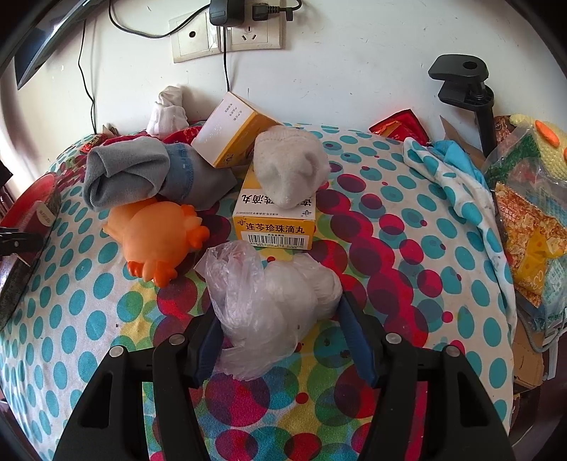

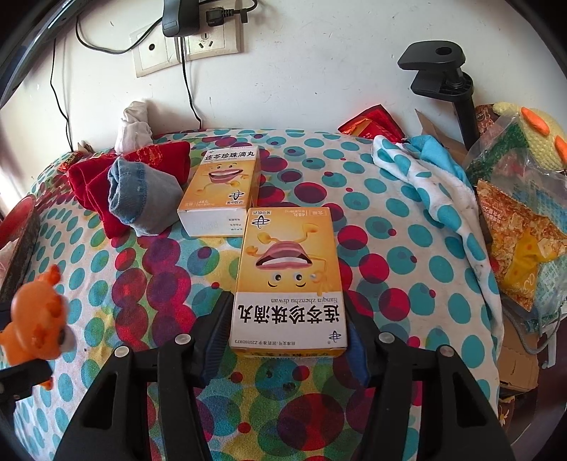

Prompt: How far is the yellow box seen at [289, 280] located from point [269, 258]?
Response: Somewhere around 1.6 centimetres.

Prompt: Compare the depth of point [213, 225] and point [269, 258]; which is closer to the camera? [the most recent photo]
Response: Point [269, 258] is closer.

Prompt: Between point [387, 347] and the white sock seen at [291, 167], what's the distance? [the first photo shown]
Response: Looks like 9.1 centimetres.

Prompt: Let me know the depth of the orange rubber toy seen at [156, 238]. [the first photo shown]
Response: Approximately 10.0 centimetres.

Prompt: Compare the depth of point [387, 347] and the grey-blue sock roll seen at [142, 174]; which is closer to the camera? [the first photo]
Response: Point [387, 347], by the look of it.

